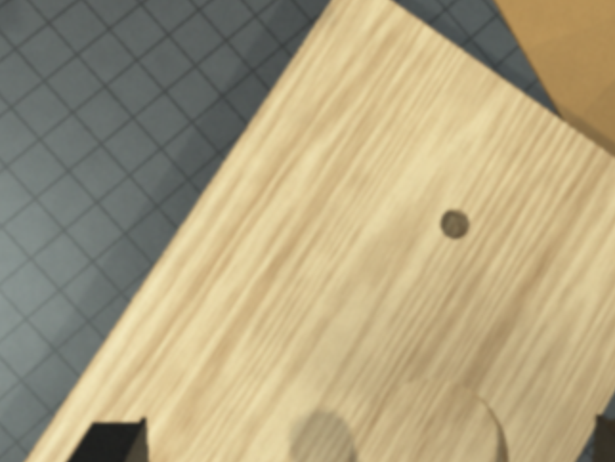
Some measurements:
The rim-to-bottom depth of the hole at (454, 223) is 0.9 cm.
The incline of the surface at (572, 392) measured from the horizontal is 0 degrees.
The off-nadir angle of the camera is 10 degrees.
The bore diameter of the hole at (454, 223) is 0.8 cm.
